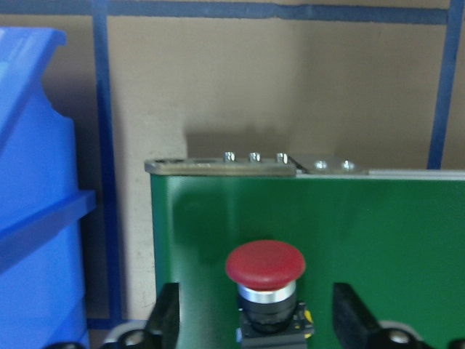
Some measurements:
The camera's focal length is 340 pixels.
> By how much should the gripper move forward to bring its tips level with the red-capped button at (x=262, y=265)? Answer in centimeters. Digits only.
1.4
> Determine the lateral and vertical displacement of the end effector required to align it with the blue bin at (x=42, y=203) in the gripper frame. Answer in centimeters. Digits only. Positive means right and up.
(-12.5, 3.7)
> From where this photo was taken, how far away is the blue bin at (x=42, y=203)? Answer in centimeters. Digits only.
19.6
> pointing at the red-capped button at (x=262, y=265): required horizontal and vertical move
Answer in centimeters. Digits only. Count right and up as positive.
(0.2, 1.0)
